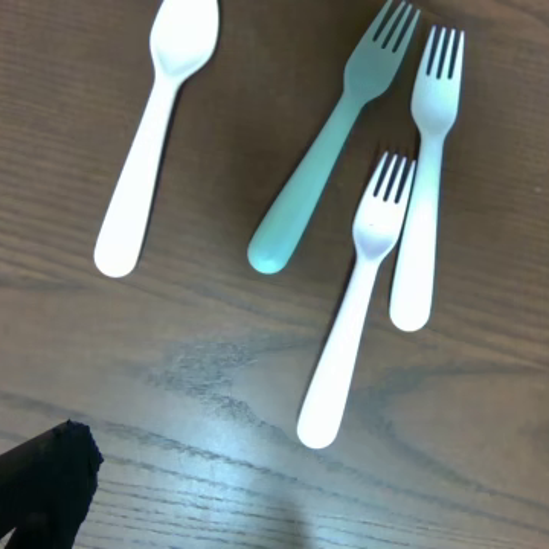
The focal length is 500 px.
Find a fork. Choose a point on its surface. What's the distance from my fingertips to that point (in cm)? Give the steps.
Where the fingertips would meet: pixel (317, 451), depth ≈ 9.5 cm
Fork: pixel (377, 223), depth ≈ 26.6 cm
Ahead = object depth − fingertip depth = 26.6 − 9.5 = 17.1 cm
Right of the fingertips ≈ 3.0 cm
Down from the fingertips ≈ -6.2 cm
Total distance = √(ahead² + right² + down²) = √(17.1² + 3.0² + (-6.2)²) = 18.4 cm
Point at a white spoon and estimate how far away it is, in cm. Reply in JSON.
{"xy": [191, 46], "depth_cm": 25.7}
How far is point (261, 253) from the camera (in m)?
0.262
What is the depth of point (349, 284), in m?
0.269
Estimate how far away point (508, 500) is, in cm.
27.7
